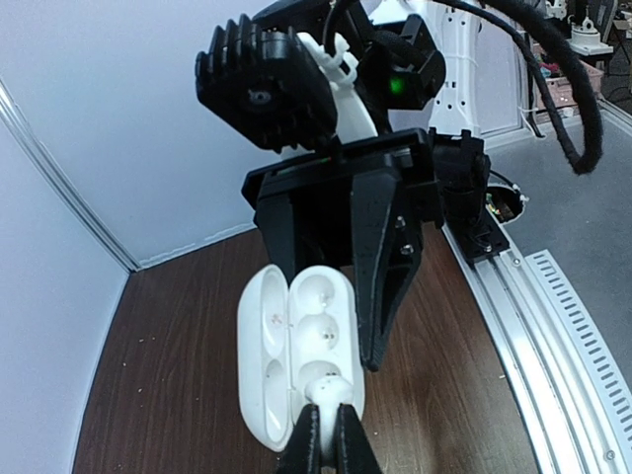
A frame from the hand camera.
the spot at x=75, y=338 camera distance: 0.546 metres
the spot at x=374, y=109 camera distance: 0.201 metres
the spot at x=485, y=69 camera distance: 0.533 metres
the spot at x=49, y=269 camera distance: 0.534 metres
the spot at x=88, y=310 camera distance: 0.608 metres
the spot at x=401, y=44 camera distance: 0.201 metres
